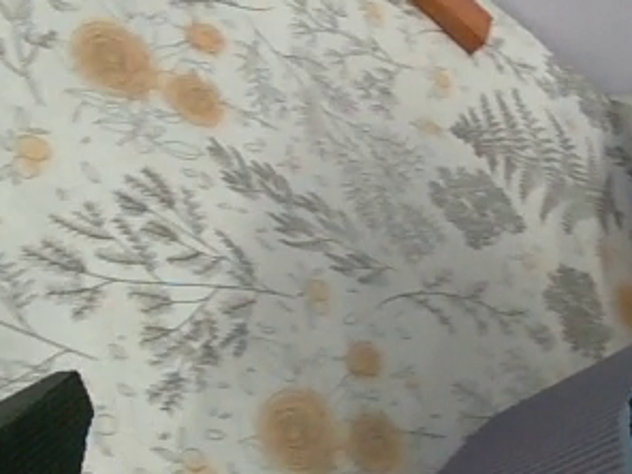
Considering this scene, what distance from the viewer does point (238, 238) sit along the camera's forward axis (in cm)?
41.1

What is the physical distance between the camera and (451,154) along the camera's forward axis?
0.529 metres

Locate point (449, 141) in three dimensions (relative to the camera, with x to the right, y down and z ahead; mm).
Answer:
(79, -55, 534)

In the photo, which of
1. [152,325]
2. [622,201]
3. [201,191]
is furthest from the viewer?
[622,201]

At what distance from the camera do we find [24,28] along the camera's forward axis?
0.392 meters

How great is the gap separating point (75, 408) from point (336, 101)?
360mm

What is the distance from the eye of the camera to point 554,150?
0.601m

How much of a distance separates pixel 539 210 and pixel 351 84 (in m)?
0.146

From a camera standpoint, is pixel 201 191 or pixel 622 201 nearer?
pixel 201 191

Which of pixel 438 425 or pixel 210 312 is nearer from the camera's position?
pixel 210 312

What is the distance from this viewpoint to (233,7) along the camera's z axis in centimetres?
47.3

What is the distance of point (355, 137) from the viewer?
19.16 inches

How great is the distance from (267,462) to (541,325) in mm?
209

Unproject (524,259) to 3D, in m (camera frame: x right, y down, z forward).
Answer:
(0.122, 0.013, 0.531)

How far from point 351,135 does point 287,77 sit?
0.045 meters

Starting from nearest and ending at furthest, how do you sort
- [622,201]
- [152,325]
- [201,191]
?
[152,325]
[201,191]
[622,201]

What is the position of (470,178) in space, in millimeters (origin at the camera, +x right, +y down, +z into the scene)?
(91, -34, 531)

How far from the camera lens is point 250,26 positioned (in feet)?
1.556

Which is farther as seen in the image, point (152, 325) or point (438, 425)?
point (438, 425)

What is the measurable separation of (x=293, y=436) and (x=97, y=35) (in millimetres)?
195

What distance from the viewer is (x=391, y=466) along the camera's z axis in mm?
405

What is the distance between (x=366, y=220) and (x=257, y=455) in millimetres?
144

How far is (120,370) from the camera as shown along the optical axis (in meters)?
0.350
